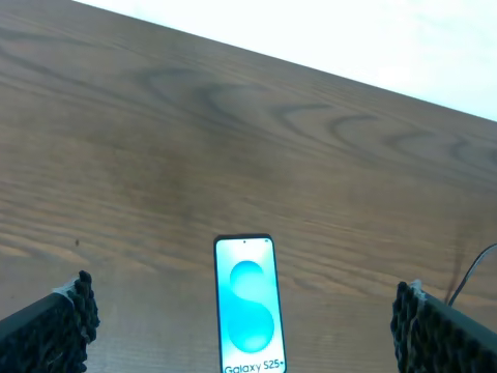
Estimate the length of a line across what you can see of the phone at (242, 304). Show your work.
Actual size ≈ 7.3 cm
Edge pixels: (217, 306), (278, 302)
Size in the image = √((278 − 217)² + (306 − 302)²) = 61 px
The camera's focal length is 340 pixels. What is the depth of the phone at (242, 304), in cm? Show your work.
Distance from the camera = focal length × actual size ÷ size in the image = 340 × 7.3 ÷ 61 = 40.7 cm
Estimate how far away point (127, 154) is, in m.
0.416
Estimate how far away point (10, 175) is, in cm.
37.0
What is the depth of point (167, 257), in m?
0.389
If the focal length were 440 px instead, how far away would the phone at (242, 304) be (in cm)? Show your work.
Distance from the camera = focal length × actual size ÷ size in the image = 440 × 7.3 ÷ 61 = 52.7 cm
